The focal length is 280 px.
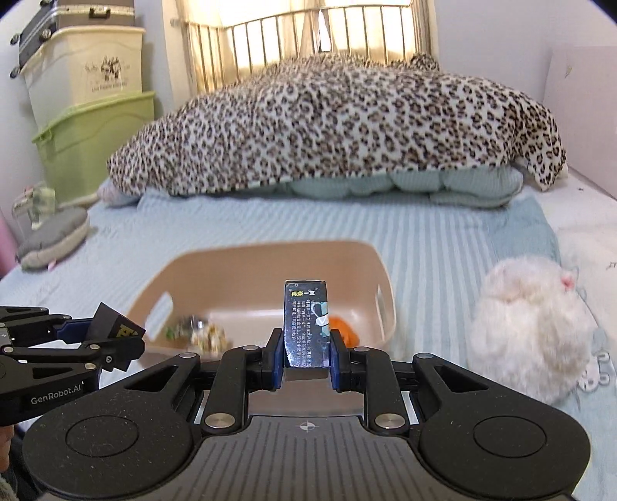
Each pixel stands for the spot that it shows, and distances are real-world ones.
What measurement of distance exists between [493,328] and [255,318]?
33.4cm

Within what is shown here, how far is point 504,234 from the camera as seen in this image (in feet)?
1.84

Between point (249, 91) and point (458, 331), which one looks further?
point (249, 91)

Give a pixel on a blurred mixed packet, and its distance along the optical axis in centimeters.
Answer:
(201, 332), 38.0 centimeters

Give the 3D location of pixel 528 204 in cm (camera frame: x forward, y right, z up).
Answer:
(56.4, 57.1, 16.9)

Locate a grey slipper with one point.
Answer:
(54, 239)

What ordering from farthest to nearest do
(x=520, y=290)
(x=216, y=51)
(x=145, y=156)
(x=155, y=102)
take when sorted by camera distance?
(x=216, y=51) > (x=155, y=102) > (x=145, y=156) > (x=520, y=290)

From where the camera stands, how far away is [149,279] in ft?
1.79

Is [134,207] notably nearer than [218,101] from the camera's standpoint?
No

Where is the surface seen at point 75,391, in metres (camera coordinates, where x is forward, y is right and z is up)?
(0.105, -0.122, -0.064)

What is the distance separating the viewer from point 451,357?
329 mm

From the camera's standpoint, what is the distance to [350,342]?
14.30 inches

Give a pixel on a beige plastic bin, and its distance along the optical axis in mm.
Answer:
[270, 254], 409 mm

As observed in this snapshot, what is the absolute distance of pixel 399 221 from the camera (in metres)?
0.66

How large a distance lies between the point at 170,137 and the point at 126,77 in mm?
778

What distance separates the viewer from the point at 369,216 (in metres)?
0.70

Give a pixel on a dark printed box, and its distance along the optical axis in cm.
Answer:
(305, 326), 12.9 cm

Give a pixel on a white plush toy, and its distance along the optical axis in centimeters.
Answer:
[532,332], 24.0 centimeters

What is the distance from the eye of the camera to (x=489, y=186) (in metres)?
0.63

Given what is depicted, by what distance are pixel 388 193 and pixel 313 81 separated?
0.40 m

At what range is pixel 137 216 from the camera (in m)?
0.87

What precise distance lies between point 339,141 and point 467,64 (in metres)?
0.91

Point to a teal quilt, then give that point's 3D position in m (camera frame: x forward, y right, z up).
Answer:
[405,185], at (0.760, 0.280, 0.240)
